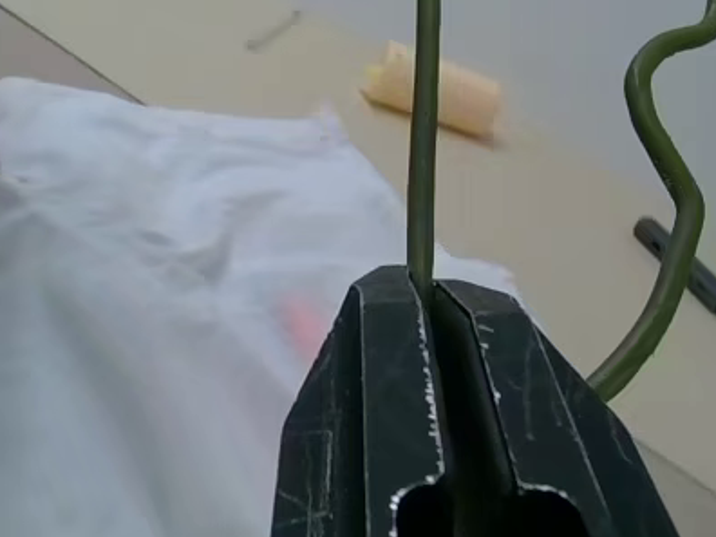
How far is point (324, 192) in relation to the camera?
0.429 metres

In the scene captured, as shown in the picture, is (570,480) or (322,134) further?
(322,134)

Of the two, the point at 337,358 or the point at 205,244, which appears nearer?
the point at 337,358

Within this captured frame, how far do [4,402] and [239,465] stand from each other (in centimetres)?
7.7

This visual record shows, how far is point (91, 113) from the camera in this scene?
0.405 metres

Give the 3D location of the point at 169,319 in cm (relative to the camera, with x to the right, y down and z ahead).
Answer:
(-7.1, 1.9, 27.1)

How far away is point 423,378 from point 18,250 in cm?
25.6

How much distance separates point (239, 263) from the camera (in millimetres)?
331

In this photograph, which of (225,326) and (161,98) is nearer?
(225,326)

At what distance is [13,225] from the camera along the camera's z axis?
290 mm

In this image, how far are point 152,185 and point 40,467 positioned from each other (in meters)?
0.193

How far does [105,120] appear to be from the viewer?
409mm

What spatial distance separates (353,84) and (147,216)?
366mm

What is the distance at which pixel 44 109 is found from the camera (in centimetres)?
38.7

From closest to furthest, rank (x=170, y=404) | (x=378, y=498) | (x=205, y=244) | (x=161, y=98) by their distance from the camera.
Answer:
1. (x=378, y=498)
2. (x=170, y=404)
3. (x=205, y=244)
4. (x=161, y=98)

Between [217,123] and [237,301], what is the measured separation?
21.4 cm

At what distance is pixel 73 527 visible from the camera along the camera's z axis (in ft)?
0.662

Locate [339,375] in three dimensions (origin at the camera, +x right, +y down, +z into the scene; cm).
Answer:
(-0.2, 1.0, 7.0)

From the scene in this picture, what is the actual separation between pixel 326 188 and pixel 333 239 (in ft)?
0.212

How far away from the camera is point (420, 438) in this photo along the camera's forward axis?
0.061 m

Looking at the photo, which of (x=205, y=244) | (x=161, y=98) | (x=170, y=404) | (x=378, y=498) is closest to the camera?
(x=378, y=498)

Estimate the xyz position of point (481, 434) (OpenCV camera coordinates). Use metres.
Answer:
(0.011, 0.015, 0.064)

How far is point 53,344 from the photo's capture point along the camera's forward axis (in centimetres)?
25.1
